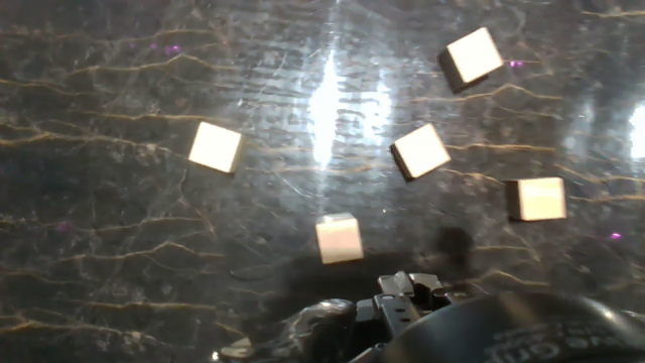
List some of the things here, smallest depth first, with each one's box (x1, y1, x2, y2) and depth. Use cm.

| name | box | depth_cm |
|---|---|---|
| wooden cube | [188, 122, 243, 172] | 33.0 |
| wooden cube | [392, 124, 450, 178] | 33.2 |
| wooden cube | [315, 213, 364, 264] | 33.3 |
| wooden cube | [439, 27, 504, 92] | 33.4 |
| wooden cube | [506, 177, 566, 221] | 33.4 |

